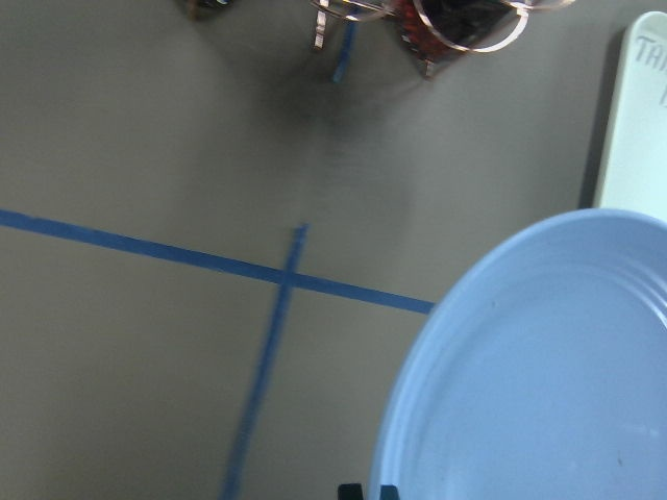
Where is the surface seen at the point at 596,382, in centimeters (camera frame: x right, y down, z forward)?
(11.1, 5.5, 20.4)

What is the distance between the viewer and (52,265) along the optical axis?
0.303 metres

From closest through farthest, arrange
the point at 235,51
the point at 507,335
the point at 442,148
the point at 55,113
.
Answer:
the point at 507,335 → the point at 55,113 → the point at 235,51 → the point at 442,148

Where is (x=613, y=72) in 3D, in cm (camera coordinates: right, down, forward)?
(24.3, -15.7, 42.0)

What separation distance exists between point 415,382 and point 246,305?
0.185 m

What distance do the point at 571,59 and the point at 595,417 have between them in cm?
32.3

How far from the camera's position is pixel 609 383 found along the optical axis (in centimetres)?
20.5

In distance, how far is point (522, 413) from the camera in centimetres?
19.3

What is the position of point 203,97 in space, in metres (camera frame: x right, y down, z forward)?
(-0.088, -0.105, 0.328)

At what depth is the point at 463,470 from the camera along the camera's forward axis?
18.3 centimetres

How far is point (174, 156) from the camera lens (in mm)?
322

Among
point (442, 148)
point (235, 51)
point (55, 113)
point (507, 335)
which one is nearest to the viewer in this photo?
point (507, 335)

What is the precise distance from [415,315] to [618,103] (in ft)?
0.850

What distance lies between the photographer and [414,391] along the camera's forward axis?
0.567 feet

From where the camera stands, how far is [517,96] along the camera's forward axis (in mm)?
393

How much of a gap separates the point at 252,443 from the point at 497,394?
0.666 ft

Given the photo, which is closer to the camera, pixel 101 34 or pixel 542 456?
pixel 542 456

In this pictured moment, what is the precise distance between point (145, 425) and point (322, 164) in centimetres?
21.4

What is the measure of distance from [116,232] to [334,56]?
0.640ft

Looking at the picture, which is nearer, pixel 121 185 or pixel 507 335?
pixel 507 335

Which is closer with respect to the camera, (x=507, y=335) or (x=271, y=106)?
(x=507, y=335)

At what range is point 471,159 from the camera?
38.2 centimetres

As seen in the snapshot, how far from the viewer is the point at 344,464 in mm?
353
